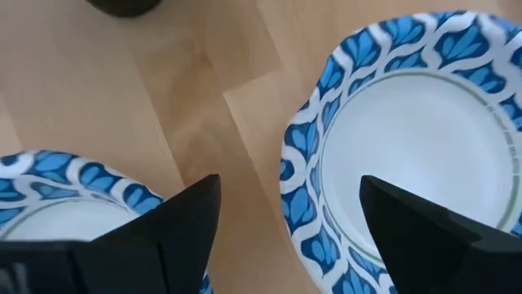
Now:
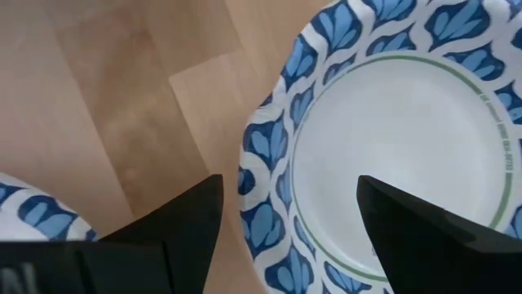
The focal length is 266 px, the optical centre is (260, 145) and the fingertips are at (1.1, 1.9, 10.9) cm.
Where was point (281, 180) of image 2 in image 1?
[313, 172]
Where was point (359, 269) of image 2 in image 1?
[378, 256]
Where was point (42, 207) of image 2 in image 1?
[139, 192]
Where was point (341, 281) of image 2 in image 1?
[363, 263]
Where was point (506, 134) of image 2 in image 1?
[512, 140]
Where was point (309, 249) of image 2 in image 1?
[335, 233]
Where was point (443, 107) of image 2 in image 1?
[453, 116]
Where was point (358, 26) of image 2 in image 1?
[377, 48]
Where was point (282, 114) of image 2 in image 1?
[316, 117]
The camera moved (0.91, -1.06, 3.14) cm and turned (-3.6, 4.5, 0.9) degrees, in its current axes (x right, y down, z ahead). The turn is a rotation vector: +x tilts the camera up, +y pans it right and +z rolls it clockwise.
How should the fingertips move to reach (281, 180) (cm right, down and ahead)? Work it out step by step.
Match in image 1: (313, 172)
Lens distortion: small
Corrected for the turn = (313, 172) rotated by (3.6, -4.5, -0.9) degrees = (292, 154)
Disparity in y = 154 - 180 = -26 px
Pixels from centre = 154 - 145 = 9 px
Depth = (focal length * move down - pixels from centre * move ahead) / disparity = (266 * (-1.06) - 9 * 3.14) / (-26) = (-281.96 - 28.26) / (-26) = -310.22 / (-26) = 11.9 cm
Right of the camera = (x - centre x) * depth / focal length = (281 - 260) * 11.9 / 266 = 0.9 cm
Down from the camera = (y - centre y) * depth / focal length = (180 - 145) * 11.9 / 266 = 1.6 cm
From the fingertips = (right, down, depth) - fingertips = (0.9, 1.6, 11.9) - (1.1, 1.9, 10.9) = (-0.2, -0.3, 1.0) cm
Between the fingers? maybe
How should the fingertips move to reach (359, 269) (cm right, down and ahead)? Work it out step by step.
Match in image 1: (378, 256)
Lens distortion: small
Corrected for the turn = (378, 256) rotated by (3.6, -4.5, -0.9) degrees = (353, 232)
Disparity in y = 232 - 269 = -37 px
Pixels from centre = 232 - 145 = 87 px
Depth = (focal length * move down - pixels from centre * move ahead) / disparity = (266 * (-1.06) - 87 * 3.14) / (-37) = (-281.96 - 273.18) / (-37) = -555.14 / (-37) = 15.0 cm
Right of the camera = (x - centre x) * depth / focal length = (359 - 260) * 15.0 / 266 = 5.6 cm
Down from the camera = (y - centre y) * depth / focal length = (269 - 145) * 15.0 / 266 = 7.0 cm
From the fingertips = (right, down, depth) - fingertips = (5.6, 7.0, 15.0) - (1.1, 1.9, 10.9) = (4.5, 5.1, 4.1) cm
Between the fingers? no
